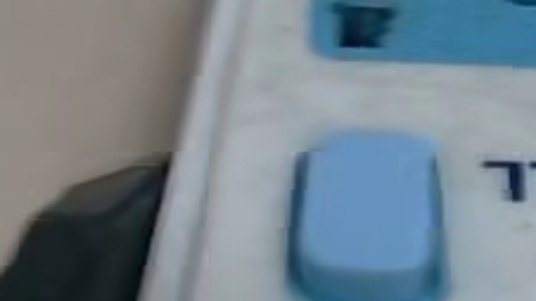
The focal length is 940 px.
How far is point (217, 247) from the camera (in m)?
0.080
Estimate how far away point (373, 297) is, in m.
0.075
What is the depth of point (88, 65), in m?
0.159
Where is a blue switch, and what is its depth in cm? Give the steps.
Location: (366, 219)
Edge pixels: (292, 221), (439, 221)
Size in the image = 439 − 292 = 147 px
Actual size ≈ 1.2 cm
Depth = focal length × actual size / size in the image = 940 × 1.2 / 147 = 7.7 cm
